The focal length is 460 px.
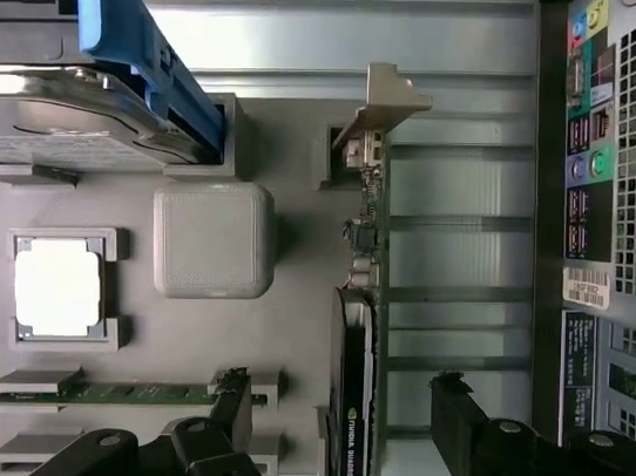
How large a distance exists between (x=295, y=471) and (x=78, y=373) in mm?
131

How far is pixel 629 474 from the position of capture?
8.3cm

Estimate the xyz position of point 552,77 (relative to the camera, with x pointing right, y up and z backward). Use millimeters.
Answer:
(122, 83, -242)

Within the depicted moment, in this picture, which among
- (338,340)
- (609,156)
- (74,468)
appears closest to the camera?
(74,468)

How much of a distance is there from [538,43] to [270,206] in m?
0.201

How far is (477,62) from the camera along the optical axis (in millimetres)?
257

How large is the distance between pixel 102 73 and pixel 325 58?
0.172m

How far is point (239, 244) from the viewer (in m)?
0.113

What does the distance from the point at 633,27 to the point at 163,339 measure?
26.8 cm

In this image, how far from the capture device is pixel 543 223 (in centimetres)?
24.3

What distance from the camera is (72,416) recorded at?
0.250 metres

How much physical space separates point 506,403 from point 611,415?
5.1 cm

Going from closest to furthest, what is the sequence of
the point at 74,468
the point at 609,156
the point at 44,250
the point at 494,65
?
the point at 74,468 < the point at 609,156 < the point at 44,250 < the point at 494,65

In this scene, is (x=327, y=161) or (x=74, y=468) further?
(x=327, y=161)

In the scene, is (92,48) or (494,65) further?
(494,65)

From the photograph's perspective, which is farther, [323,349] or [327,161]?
[323,349]

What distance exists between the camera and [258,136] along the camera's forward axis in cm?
25.2

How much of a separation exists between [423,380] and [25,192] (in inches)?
9.61

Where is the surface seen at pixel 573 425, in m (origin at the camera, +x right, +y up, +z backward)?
(0.138, -0.101, -0.245)

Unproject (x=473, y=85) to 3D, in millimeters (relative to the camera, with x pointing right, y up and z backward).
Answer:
(86, 85, -257)

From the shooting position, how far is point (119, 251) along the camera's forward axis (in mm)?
243

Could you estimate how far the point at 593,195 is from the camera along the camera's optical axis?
8.65 inches

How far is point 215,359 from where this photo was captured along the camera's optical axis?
0.831 ft
